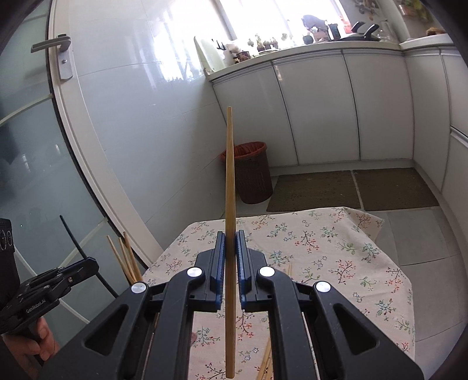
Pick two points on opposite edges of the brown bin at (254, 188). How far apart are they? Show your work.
Physical size ~ 37.2 cm
Edges: (247, 143), (256, 203)
Size in pixels = sqrt((256 - 247)**2 + (203 - 143)**2) = 61 px
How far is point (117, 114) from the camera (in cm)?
49.9
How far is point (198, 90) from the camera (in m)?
0.880
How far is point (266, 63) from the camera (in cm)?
78.9
